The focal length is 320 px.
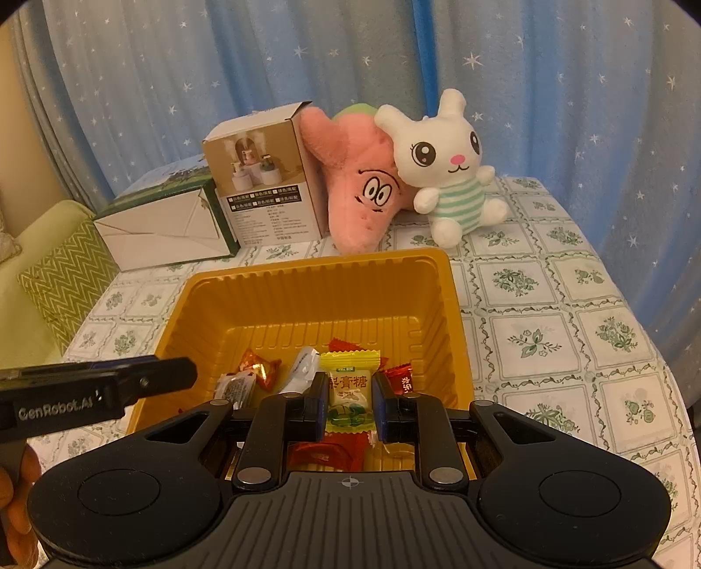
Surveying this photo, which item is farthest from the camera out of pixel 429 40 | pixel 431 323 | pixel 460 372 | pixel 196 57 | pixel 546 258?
pixel 196 57

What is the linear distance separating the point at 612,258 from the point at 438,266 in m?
0.62

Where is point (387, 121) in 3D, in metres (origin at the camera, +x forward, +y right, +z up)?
(0.352, 0.046, 0.219)

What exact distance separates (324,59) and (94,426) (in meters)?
0.72

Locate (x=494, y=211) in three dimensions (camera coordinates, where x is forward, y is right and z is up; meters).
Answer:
(0.378, 0.184, 0.116)

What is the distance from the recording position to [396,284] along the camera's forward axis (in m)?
0.31

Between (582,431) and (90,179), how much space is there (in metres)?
1.60

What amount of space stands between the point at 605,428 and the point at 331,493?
0.923ft

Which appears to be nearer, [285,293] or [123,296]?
[285,293]

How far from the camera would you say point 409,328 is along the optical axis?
1.045 ft

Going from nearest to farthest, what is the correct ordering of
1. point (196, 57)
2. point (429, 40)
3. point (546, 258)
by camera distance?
point (546, 258) → point (429, 40) → point (196, 57)

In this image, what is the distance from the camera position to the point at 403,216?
1.534 ft

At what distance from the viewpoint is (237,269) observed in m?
0.33

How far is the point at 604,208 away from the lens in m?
0.53

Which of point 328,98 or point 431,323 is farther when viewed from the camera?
point 328,98

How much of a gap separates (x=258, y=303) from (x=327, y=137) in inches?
8.83

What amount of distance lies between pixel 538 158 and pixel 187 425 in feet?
2.22

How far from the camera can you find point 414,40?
0.40m

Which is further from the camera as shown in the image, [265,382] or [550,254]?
[550,254]

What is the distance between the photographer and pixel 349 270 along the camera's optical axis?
30.5 centimetres

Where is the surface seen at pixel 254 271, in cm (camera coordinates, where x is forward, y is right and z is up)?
(32.0, -9.6, 3.2)

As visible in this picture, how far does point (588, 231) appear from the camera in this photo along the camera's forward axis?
1.910ft

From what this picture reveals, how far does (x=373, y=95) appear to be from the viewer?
48.1 cm
